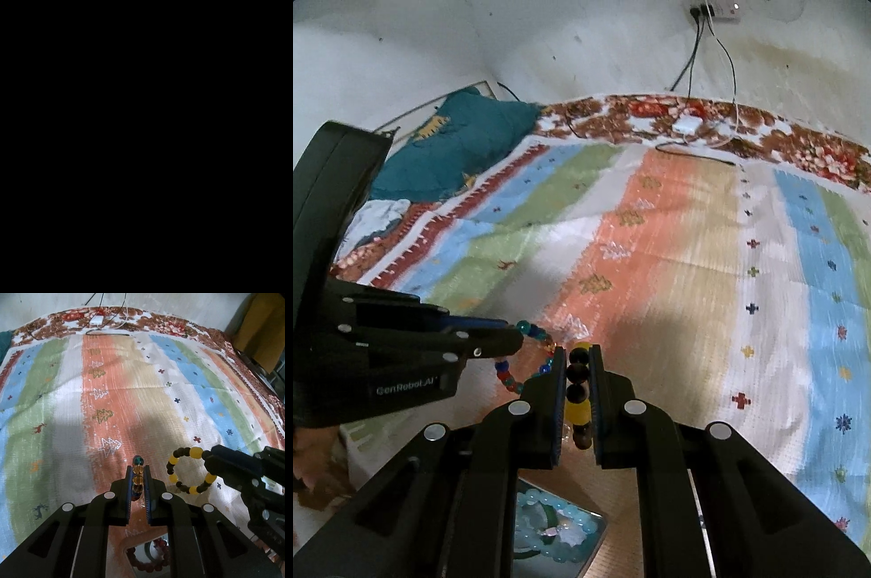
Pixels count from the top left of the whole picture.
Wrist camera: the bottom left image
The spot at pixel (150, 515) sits 0.066 m from the camera.
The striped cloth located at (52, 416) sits 0.232 m from the camera.
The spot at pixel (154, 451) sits 0.249 m from the camera.
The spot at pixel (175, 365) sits 0.408 m from the camera.
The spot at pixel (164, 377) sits 0.365 m from the camera.
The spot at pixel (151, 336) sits 0.530 m from the camera.
